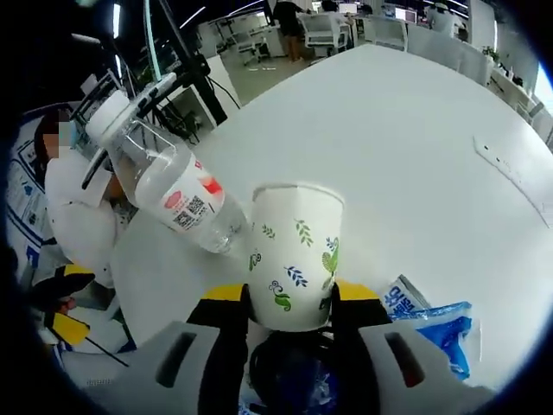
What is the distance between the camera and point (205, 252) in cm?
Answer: 19.2 centimetres.
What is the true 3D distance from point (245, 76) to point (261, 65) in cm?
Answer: 58.9 centimetres.
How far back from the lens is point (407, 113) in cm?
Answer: 23.6 centimetres.
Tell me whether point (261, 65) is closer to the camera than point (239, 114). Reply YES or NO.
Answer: NO.
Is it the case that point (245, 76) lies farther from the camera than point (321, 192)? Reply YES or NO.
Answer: YES.
